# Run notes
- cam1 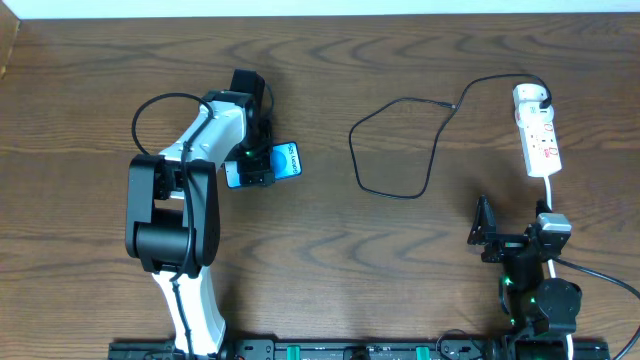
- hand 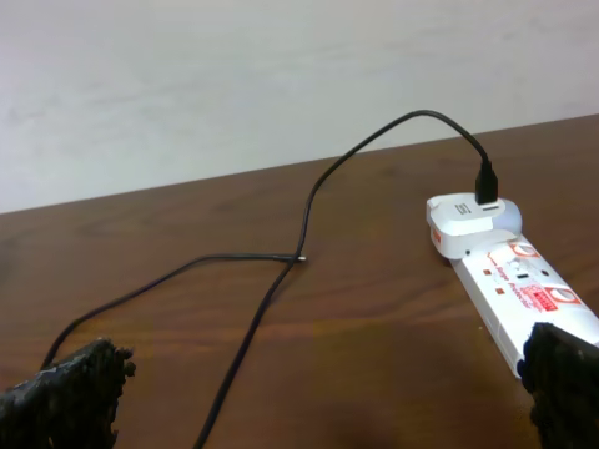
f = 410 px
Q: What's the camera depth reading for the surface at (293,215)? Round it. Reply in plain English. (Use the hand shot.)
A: Looks like 19 in.
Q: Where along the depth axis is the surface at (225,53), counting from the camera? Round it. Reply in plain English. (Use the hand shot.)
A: The surface at (225,53) sits about 21 in away.
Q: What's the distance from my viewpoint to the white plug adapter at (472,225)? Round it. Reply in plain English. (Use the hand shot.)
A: I'd estimate 13 in.
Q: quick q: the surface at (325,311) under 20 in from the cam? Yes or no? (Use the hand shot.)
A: yes
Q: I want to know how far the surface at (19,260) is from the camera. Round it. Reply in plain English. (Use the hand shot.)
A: Close to 20 in.
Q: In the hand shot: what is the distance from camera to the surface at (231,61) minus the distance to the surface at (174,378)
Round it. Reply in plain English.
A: I'd say 9 in.
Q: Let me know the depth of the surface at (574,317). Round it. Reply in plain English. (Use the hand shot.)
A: The camera is 10 in from the surface at (574,317).
